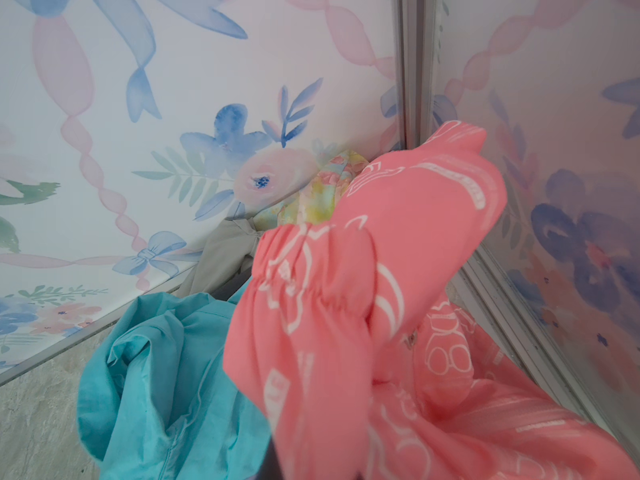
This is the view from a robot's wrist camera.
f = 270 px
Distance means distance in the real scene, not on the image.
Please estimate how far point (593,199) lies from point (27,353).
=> about 40 inches
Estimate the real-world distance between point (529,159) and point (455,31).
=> about 6 inches
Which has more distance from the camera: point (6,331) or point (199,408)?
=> point (6,331)
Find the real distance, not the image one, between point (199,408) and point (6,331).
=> about 23 inches
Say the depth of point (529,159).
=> about 10 inches
